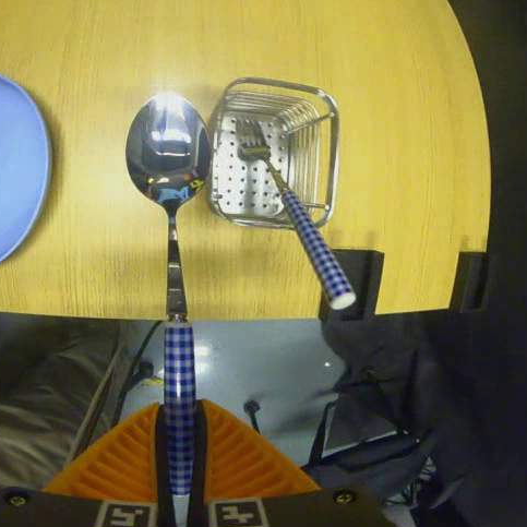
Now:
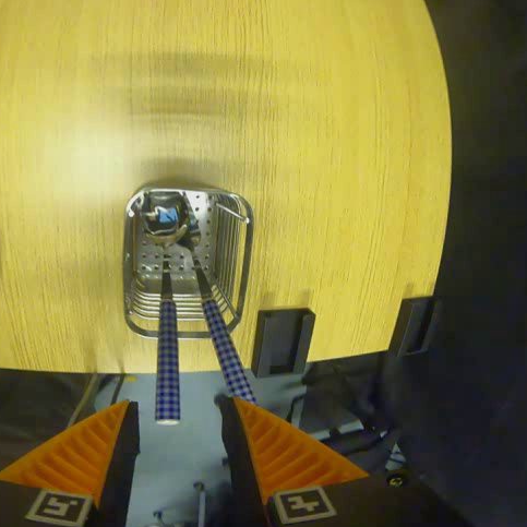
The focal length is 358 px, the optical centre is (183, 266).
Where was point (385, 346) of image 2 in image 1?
[446, 303]
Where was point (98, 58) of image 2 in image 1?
[172, 13]
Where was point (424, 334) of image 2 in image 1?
[483, 290]
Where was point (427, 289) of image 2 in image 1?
[480, 245]
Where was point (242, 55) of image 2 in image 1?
[298, 19]
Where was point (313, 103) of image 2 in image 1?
[362, 61]
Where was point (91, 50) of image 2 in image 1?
[165, 7]
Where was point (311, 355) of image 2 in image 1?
[378, 305]
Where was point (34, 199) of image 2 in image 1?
[106, 128]
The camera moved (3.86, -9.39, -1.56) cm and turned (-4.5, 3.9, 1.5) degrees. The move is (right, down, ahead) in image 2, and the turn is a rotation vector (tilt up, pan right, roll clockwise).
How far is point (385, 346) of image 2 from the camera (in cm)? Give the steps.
Same point in image 1: (446, 303)
Lens distortion: too large to triangulate
Depth ≈ 37.3 cm
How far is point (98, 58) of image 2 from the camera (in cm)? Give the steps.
Same point in image 1: (172, 13)
Lens distortion: too large to triangulate
Depth ≈ 25.5 cm
